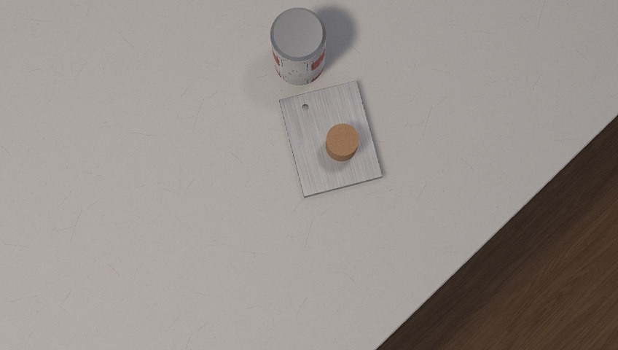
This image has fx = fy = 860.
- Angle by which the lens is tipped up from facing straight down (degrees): 8
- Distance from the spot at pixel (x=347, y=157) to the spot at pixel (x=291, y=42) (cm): 16.3
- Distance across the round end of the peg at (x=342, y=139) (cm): 4.0
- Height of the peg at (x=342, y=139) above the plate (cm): 4.3
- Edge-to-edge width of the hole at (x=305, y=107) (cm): 0.9
